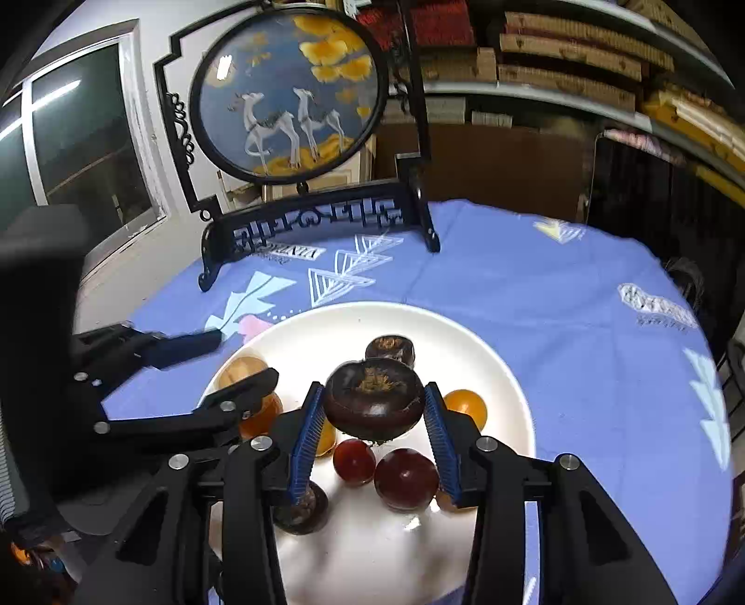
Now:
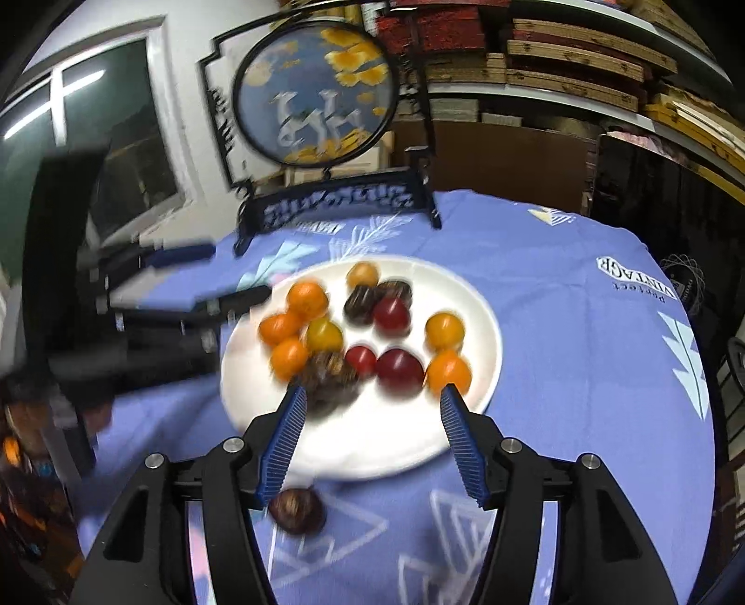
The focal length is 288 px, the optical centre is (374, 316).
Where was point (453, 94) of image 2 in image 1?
[440, 93]
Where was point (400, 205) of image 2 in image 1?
[389, 222]
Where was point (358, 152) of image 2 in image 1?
[339, 161]
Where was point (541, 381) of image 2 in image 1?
hidden
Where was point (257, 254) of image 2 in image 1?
[225, 288]
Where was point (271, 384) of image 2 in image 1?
hidden
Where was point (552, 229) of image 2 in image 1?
[563, 249]
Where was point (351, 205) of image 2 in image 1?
[333, 225]
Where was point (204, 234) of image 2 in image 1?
[180, 250]
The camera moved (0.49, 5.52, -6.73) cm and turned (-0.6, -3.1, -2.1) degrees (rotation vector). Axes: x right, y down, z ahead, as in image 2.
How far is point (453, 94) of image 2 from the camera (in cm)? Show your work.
Match in image 1: (440, 93)
Lens distortion: too large to triangulate
Depth ~ 87.9 cm
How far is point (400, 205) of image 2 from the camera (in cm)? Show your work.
Match in image 1: (389, 222)
Lens distortion: too large to triangulate
Depth ~ 52.4 cm
